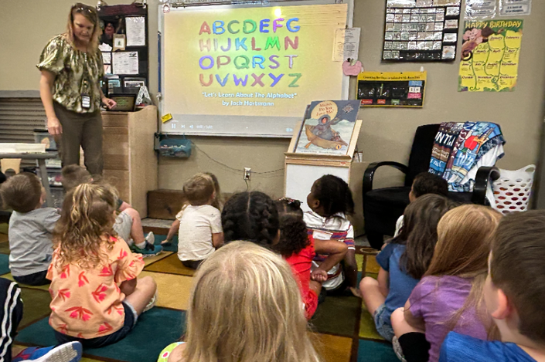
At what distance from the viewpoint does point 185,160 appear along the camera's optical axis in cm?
352

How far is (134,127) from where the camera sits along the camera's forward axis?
124 inches

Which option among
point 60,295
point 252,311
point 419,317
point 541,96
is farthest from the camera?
point 541,96

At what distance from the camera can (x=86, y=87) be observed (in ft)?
8.28

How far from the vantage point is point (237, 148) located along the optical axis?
134 inches

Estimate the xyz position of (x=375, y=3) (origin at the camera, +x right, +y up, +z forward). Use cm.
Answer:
(80, 138, 295)

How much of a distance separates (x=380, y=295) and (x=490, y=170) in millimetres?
1148

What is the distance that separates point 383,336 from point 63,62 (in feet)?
7.86

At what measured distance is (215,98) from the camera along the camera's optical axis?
3.38 meters

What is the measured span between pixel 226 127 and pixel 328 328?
223cm

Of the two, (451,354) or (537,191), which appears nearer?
(451,354)

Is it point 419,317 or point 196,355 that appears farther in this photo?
point 419,317

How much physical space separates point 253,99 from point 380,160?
1.20 meters

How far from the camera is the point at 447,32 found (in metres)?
2.83

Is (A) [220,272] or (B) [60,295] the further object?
(B) [60,295]

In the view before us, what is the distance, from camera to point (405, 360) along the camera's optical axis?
1.24m

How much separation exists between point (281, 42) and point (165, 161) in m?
1.50

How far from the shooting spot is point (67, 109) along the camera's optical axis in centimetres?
247

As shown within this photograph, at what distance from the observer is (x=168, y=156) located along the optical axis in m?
3.53

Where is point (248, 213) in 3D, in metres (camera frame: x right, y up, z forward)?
(-0.08, -0.10, 1.23)

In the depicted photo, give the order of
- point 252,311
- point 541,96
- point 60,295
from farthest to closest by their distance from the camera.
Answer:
point 541,96, point 60,295, point 252,311

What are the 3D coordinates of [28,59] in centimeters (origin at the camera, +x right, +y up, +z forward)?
(-241, 120, 381)

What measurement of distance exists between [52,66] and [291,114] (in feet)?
5.73
